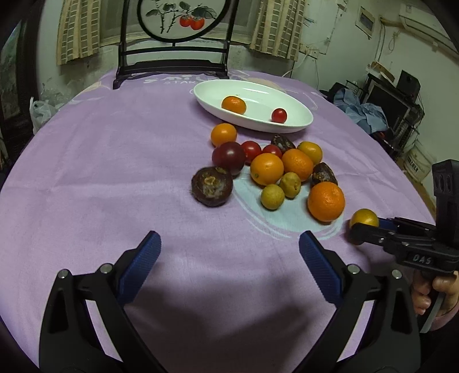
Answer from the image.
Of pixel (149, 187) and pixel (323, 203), pixel (149, 187) is lower.
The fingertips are 2.5 centimetres off the tabletop.
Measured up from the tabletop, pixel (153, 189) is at 0.0 centimetres.
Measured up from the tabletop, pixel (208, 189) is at 1.6 centimetres.
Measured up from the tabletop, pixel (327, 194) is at 3.1 centimetres.
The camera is 14.2 centimetres above the tabletop.
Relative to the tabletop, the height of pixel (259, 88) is 2.0 centimetres.
